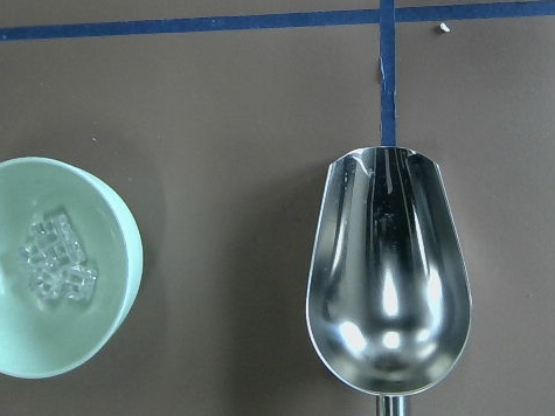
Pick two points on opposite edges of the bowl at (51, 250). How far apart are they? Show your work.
Actual span ≈ 13.4 cm
Edges: (51, 159), (51, 376)
Span in pixels = 376 - 159 = 217 px
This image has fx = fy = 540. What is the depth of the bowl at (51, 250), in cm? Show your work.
Depth = focal length × actual span / span in pixels = 540 × 13.4 / 217 = 33.3 cm
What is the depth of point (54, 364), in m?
0.338
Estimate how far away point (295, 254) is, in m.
0.369
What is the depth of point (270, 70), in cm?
37.8
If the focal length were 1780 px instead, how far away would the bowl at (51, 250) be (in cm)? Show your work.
Depth = focal length × actual span / span in pixels = 1780 × 13.4 / 217 = 109.9 cm
